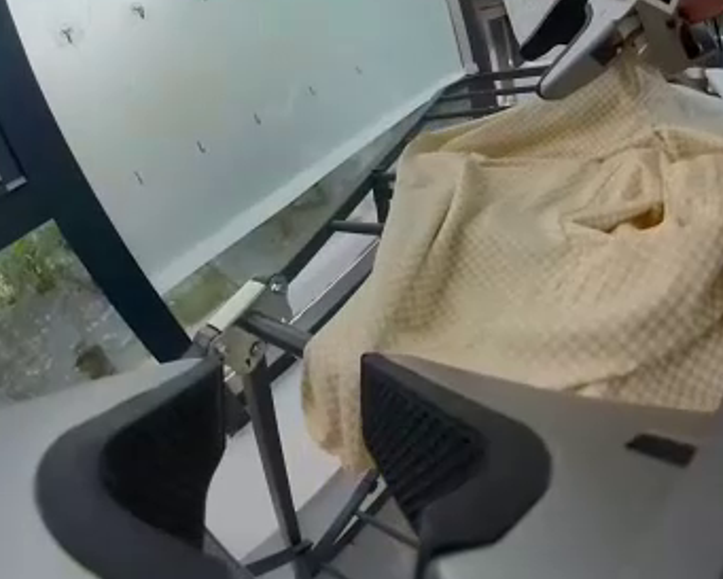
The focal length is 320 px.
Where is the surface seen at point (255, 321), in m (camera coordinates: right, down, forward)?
(-0.073, 0.024, 0.221)

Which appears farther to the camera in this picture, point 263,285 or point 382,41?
point 382,41

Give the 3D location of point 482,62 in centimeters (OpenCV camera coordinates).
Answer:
(63.8, -104.4, 128.0)

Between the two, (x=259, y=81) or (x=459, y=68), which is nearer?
(x=259, y=81)

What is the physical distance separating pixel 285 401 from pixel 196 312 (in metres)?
0.31

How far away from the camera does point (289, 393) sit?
2.641 feet

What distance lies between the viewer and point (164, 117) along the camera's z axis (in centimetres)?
47.3

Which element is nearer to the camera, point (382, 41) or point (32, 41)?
point (32, 41)

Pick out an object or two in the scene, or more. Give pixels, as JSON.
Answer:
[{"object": "cloth", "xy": [613, 257]}]

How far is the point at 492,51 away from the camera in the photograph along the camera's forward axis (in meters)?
1.25

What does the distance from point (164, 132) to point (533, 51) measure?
0.61 meters

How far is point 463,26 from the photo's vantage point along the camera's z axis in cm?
117.7

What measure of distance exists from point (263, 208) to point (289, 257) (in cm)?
47.7

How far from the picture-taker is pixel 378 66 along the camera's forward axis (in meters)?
0.87

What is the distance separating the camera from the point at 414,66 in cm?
102.2

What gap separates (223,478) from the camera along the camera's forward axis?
0.65m

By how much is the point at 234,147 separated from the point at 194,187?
0.13 metres

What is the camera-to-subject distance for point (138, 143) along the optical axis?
1.495 ft
